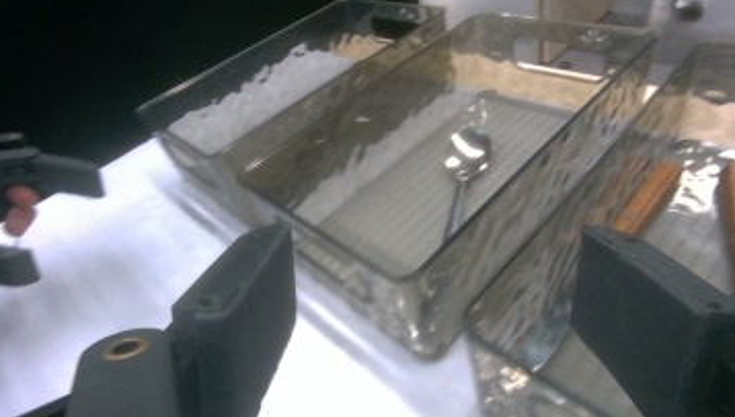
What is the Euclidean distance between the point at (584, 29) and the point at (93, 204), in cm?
roughly 47 cm

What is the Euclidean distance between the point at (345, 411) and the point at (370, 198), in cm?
roughly 17 cm

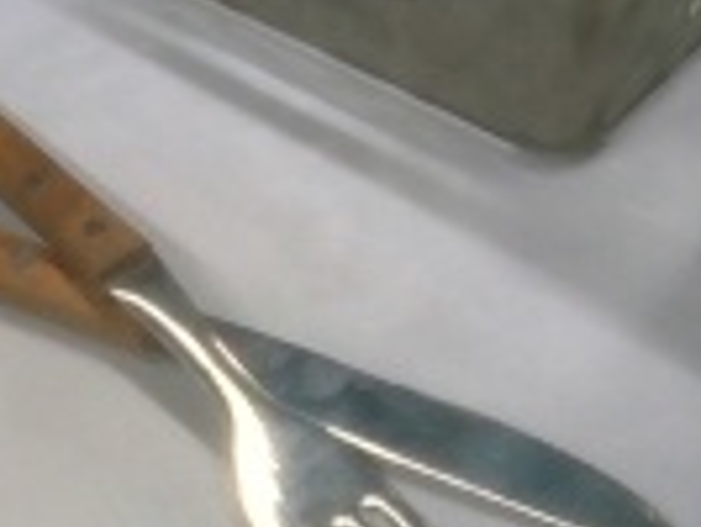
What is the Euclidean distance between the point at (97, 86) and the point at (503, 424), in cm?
roughly 14 cm

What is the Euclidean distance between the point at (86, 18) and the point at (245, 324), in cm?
roughly 12 cm

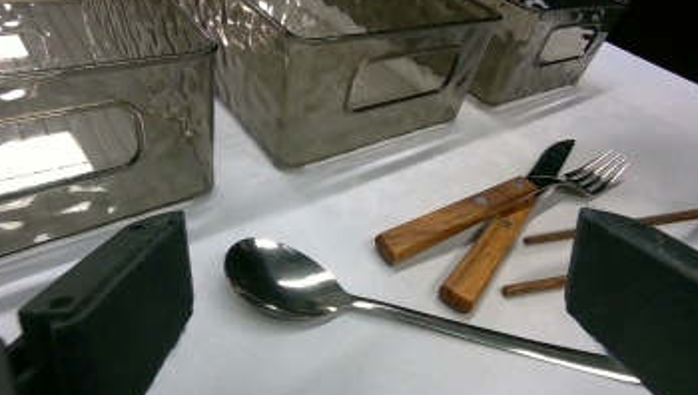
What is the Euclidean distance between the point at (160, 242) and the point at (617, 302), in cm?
roughly 8 cm

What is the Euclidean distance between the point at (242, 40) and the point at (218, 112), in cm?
roughly 6 cm

